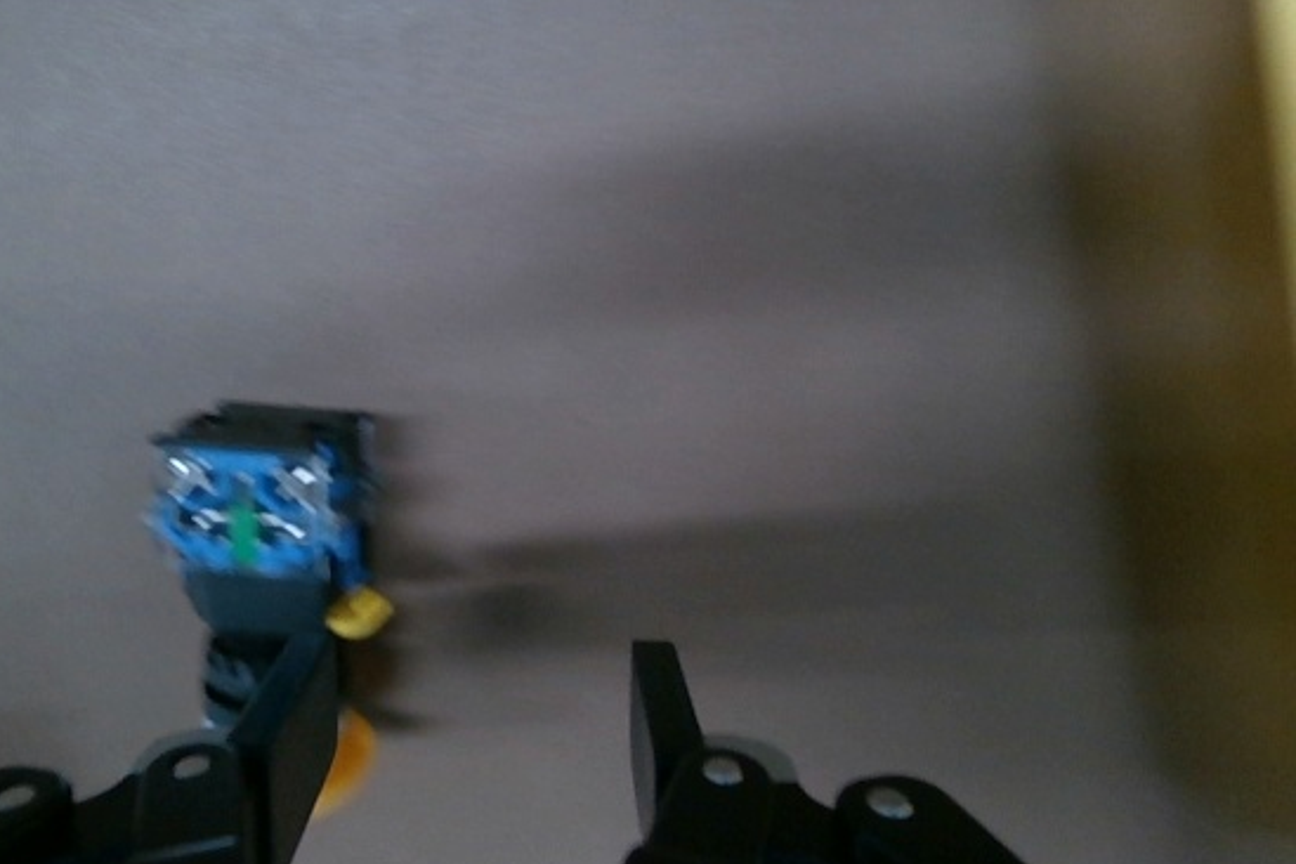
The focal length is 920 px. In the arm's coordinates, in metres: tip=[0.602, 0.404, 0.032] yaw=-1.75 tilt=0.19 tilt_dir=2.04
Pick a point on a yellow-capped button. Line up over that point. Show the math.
Yellow-capped button: at (360, 614)
Spot straight below the gripper: (519, 596)
Error right in the image: about -0.026 m
Error up in the image: about 0.009 m
Image right, in the arm's axes = (cos(yaw), sin(yaw)) = (cos(-1.75), sin(-1.75)) = (-0.178, -0.984)
Image up, in the arm's axes = (-sin(yaw), cos(yaw)) = (0.984, -0.178)
Move = error right * image right + error up * image up = -0.026 * (-0.178, -0.984) + 0.009 * (0.984, -0.178) = (0.013, 0.024) m
Target = tip + move = (0.602, 0.404) + (0.013, 0.024) = (0.615, 0.428) m
Distance to move = sqrt(0.013^2 + 0.024^2) = 0.027 m
Lined up already (within 0.02 m)? 0.027 >= 0.02, so no
